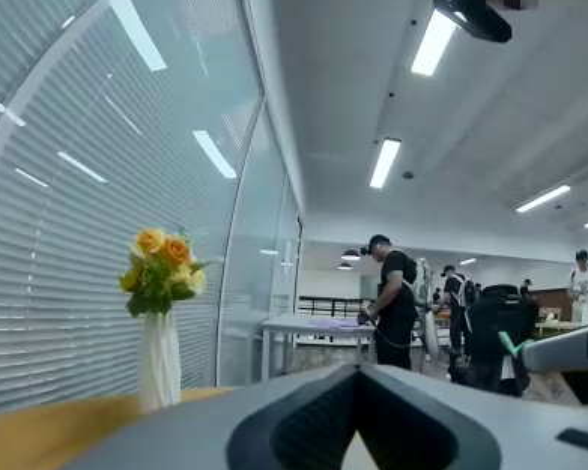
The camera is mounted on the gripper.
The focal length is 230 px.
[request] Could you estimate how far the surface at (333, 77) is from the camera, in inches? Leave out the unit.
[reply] 98.8
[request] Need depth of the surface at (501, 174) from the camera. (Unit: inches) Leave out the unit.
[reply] 128.5
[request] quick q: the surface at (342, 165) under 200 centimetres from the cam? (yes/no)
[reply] No.
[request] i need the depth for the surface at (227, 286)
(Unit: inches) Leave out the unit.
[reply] 50.1
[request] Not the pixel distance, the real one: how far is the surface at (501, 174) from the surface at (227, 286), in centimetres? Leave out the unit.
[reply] 507.5
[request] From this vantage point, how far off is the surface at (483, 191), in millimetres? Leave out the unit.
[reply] 3766
